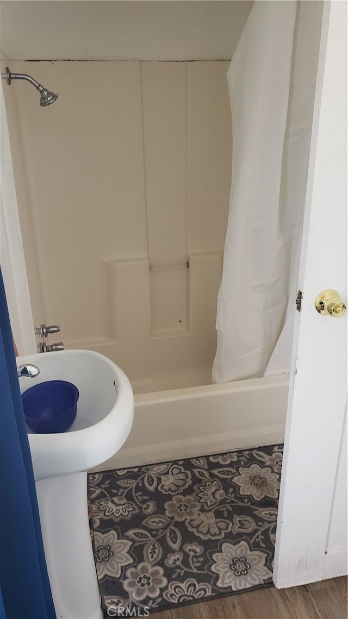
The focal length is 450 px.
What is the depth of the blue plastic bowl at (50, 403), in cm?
117.5
